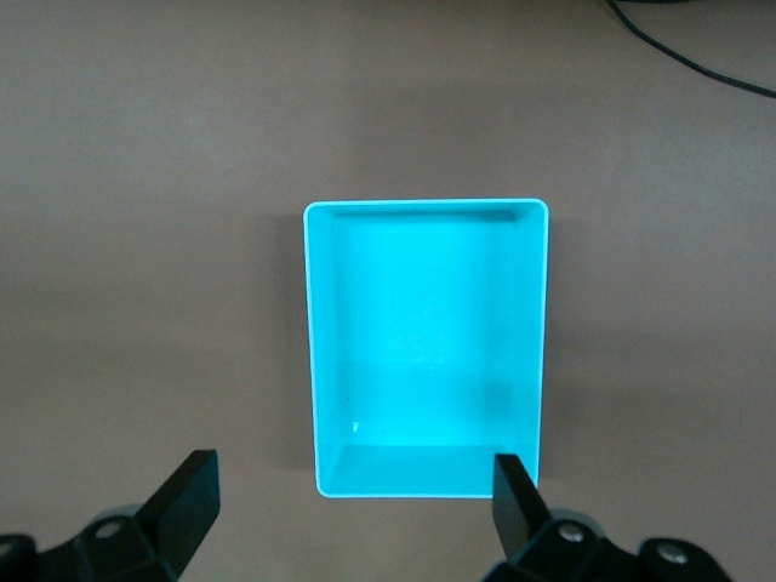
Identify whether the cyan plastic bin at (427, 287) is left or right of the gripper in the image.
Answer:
right
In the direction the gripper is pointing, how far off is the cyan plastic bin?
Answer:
16 in
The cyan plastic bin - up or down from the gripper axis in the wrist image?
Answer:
up
